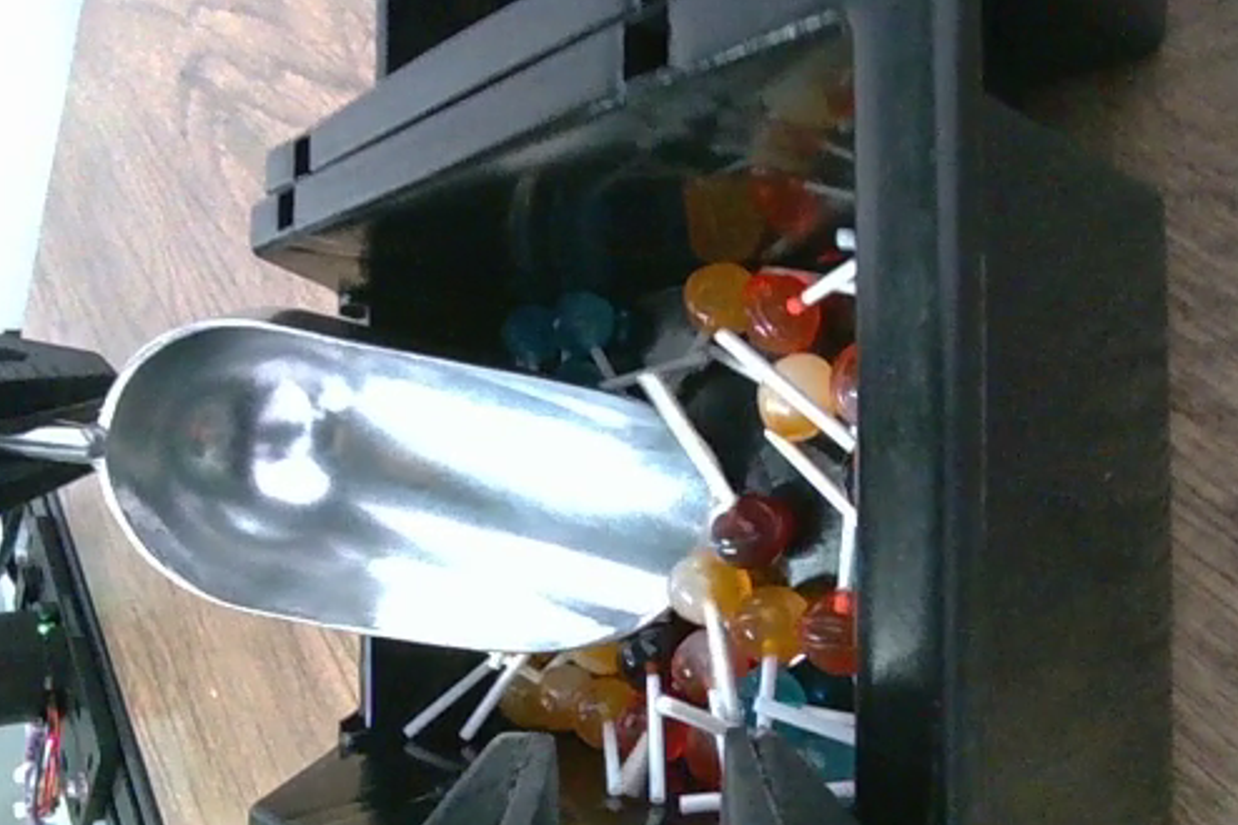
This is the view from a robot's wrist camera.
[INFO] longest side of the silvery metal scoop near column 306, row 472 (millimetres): 109
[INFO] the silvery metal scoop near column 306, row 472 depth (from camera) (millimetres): 191
